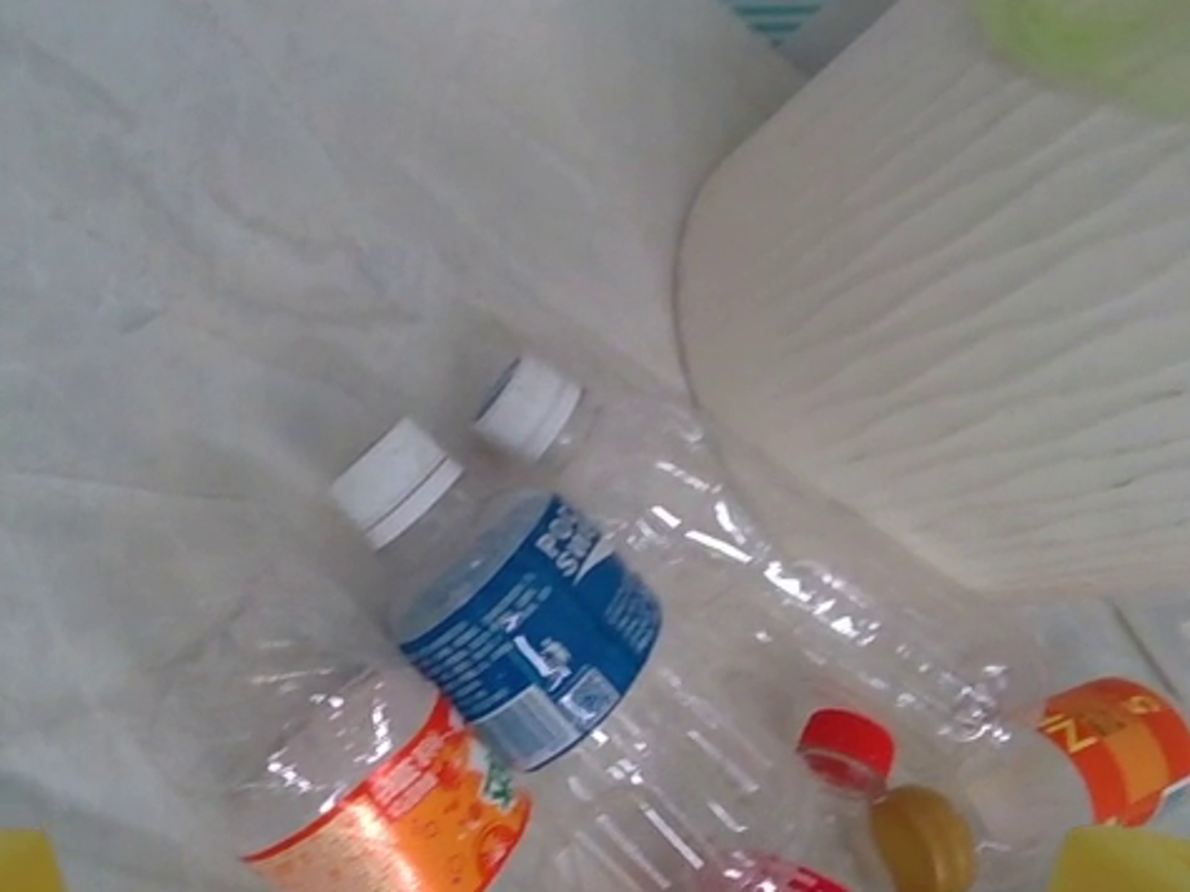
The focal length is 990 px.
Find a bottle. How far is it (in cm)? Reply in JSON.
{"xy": [519, 607], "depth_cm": 23.9}
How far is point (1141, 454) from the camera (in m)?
0.244
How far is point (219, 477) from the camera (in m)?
0.268
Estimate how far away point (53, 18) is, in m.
0.275
